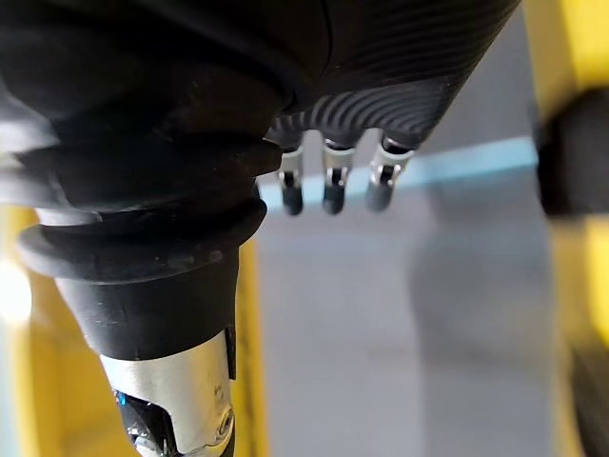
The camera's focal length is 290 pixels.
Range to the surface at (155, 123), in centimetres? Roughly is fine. I'd estimate 5 centimetres.
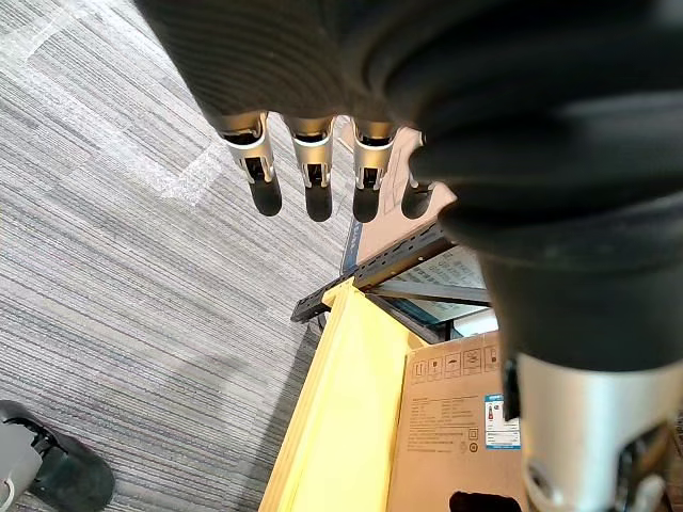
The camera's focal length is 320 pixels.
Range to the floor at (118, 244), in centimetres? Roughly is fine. I'd estimate 56 centimetres.
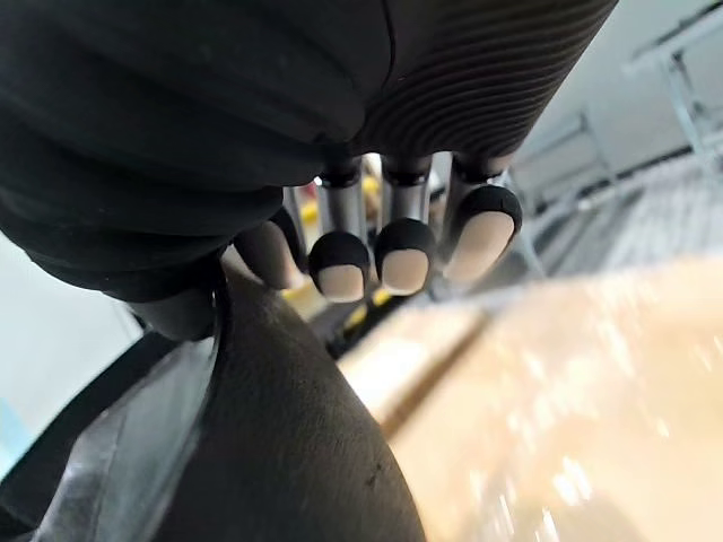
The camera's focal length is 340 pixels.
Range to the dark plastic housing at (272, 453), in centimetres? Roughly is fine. I'd estimate 6 centimetres.
